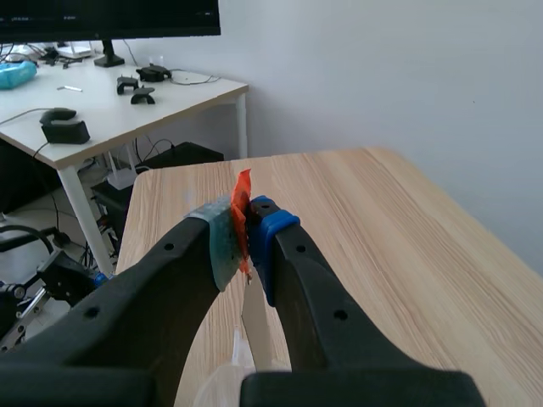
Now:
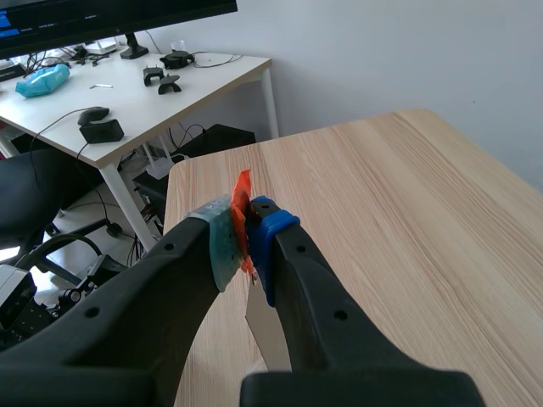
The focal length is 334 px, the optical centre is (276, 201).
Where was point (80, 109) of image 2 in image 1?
[43, 108]
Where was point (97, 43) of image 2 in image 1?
[71, 47]
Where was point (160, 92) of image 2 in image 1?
[133, 102]
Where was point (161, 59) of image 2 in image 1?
[137, 71]
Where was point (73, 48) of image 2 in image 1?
[43, 48]
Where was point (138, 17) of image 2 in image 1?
[120, 26]
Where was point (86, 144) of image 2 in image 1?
[47, 143]
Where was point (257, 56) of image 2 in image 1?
[234, 80]
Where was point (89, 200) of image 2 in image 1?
[39, 205]
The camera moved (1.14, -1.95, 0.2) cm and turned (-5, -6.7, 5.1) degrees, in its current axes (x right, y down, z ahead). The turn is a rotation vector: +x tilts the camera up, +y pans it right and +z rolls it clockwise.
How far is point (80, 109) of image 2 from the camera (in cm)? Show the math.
Match in image 1: (43, 108)
Lens distortion: small
Without the rotation = (43, 108) rotated by (5, 6.7, -5.1) degrees = (84, 102)
Disparity in y = 102 - 109 = -7 px, too small to triangulate
Depth ≈ 105.0 cm
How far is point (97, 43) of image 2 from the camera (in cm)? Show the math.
Match in image 1: (71, 47)
Lens distortion: small
Without the rotation = (71, 47) rotated by (5, 6.7, -5.1) degrees = (101, 39)
Disparity in x = 101 - 97 = 4 px, too small to triangulate
Depth ≈ 161.0 cm
